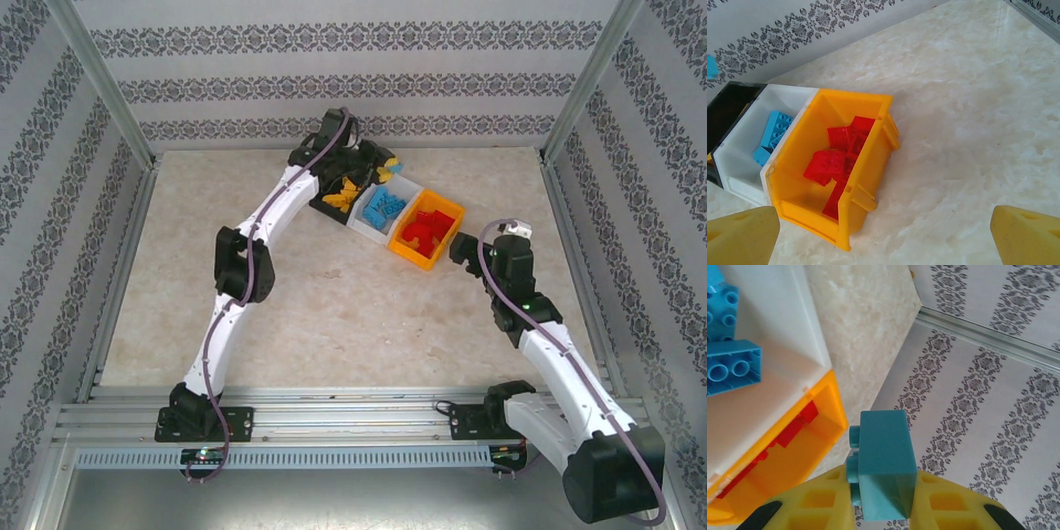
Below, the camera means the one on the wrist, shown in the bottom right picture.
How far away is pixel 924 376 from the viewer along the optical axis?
1.971 ft

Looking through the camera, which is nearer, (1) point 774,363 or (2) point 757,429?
(2) point 757,429

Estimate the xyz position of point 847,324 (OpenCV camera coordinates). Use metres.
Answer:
(-0.048, -0.112, 0.322)

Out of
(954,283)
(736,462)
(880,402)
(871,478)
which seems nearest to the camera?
(871,478)

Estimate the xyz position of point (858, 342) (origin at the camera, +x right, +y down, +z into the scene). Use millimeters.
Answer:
(-37, -97, 374)

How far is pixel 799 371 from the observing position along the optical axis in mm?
182

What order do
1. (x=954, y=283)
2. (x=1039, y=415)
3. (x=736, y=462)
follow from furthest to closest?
(x=1039, y=415)
(x=954, y=283)
(x=736, y=462)

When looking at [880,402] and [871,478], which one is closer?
[871,478]

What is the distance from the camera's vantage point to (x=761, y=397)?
0.168m

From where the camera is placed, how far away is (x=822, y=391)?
0.235m

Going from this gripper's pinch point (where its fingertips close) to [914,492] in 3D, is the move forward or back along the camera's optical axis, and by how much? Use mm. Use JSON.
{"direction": "back", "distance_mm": 22}

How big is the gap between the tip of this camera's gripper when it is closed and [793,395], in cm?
11.5

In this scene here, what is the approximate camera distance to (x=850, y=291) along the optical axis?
294mm

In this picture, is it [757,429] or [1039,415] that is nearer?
[757,429]

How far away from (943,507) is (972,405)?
52.9cm

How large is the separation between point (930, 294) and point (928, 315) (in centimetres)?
8.6

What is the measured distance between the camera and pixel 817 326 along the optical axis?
16.4cm

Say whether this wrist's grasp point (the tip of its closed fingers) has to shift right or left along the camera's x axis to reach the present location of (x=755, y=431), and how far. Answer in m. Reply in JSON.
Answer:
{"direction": "left", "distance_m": 0.091}

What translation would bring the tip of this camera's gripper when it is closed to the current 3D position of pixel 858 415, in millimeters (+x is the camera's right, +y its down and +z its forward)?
(-52, 6, 431)

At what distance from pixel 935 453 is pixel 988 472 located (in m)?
0.133

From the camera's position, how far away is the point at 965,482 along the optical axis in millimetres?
548

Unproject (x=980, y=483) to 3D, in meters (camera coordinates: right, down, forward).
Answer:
(0.252, 0.209, 0.536)

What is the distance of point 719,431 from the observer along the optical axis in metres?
0.151

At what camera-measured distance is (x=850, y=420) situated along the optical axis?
0.496 meters

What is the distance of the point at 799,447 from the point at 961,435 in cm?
42.6

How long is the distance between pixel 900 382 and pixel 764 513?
0.576 m

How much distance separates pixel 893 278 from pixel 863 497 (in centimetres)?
38.5
